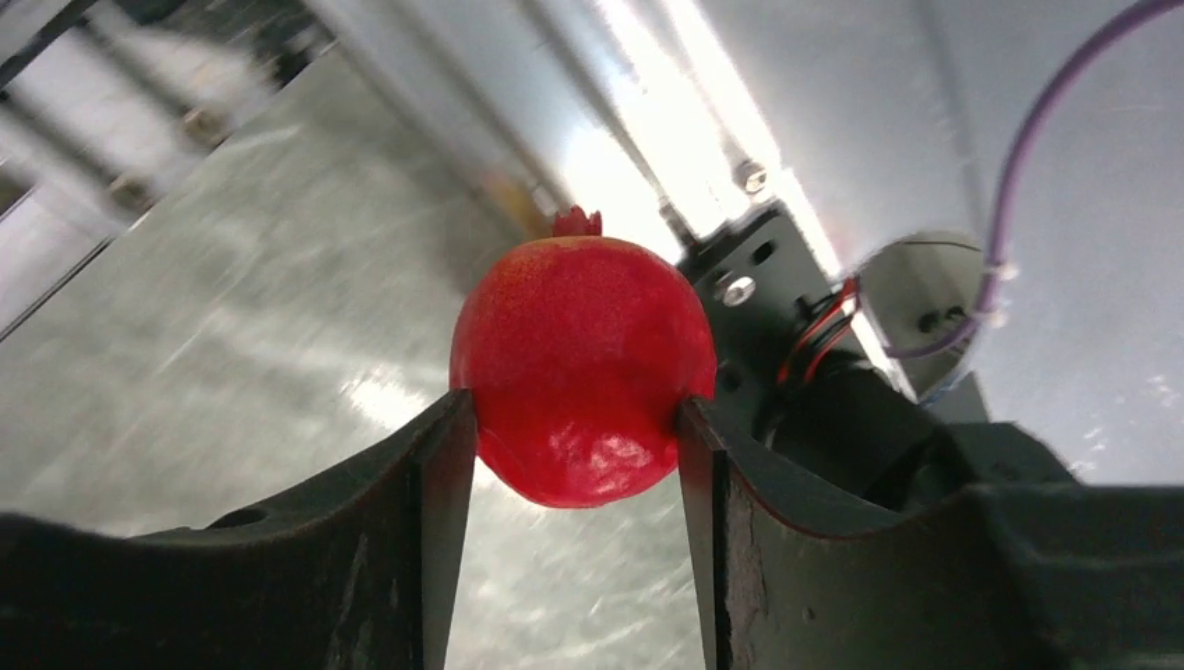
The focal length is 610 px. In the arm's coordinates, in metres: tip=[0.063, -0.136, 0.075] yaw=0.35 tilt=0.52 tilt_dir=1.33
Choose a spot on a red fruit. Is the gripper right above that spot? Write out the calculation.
Red fruit: at (581, 335)
Where the gripper would land: (579, 408)
Offset right in the image ≈ -0.001 m
Offset up in the image ≈ 0.022 m
Image right, in the arm's axes = (cos(yaw), sin(yaw)) = (cos(0.35), sin(0.35)) = (0.939, 0.343)
Image up, in the arm's axes = (-sin(yaw), cos(yaw)) = (-0.343, 0.939)
Move = offset right × image right + offset up × image up = -0.001 × (0.939, 0.343) + 0.022 × (-0.343, 0.939) = (-0.008, 0.020) m
Target = tip + move = (0.063, -0.136) + (-0.008, 0.020) = (0.055, -0.116) m
Distance to move = √((-0.008)² + 0.020²) = 0.022 m
Lined up (within 0.02 m)? 0.022 ≥ 0.02, so no
